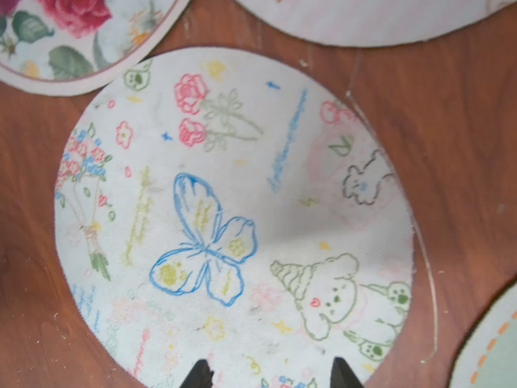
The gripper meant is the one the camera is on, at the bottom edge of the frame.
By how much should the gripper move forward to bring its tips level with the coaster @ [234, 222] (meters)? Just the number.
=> 0.056
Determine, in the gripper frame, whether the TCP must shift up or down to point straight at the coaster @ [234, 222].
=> up
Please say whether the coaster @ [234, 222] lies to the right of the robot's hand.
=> No
